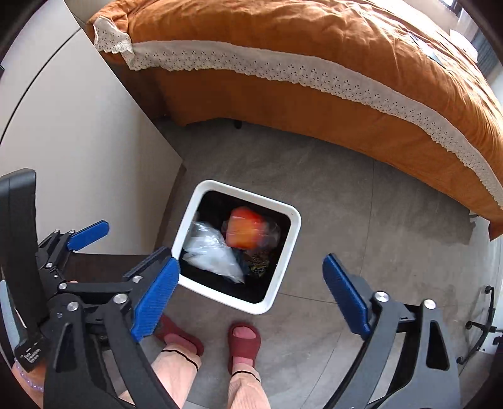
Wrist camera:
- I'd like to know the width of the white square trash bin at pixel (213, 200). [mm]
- 211 mm.
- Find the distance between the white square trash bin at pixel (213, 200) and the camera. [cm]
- 41.3 cm.
